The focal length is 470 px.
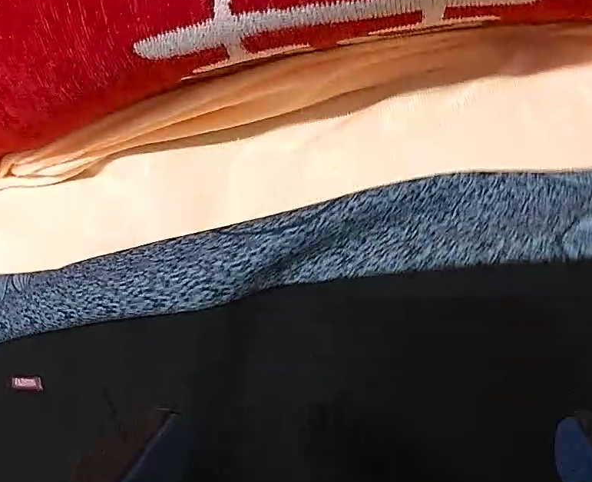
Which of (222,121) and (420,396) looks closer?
(420,396)

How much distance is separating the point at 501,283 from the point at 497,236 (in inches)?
0.74

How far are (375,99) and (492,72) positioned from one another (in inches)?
2.05

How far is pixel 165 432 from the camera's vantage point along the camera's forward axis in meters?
0.102

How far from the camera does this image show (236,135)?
216 mm

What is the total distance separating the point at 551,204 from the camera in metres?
0.161

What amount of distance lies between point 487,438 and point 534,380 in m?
0.025

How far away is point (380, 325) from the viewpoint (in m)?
0.161

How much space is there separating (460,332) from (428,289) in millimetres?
20

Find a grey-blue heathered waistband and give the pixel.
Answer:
(365, 231)

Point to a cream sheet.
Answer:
(442, 116)

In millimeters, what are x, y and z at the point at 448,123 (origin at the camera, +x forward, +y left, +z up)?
(186, -62, 50)

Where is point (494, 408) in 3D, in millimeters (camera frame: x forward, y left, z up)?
(135, -62, -53)

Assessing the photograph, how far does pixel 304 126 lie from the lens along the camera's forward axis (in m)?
0.206

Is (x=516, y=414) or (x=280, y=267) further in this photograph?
(x=280, y=267)

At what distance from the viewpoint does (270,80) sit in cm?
19.7

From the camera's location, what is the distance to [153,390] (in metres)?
0.172

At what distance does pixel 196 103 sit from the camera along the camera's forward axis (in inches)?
7.99
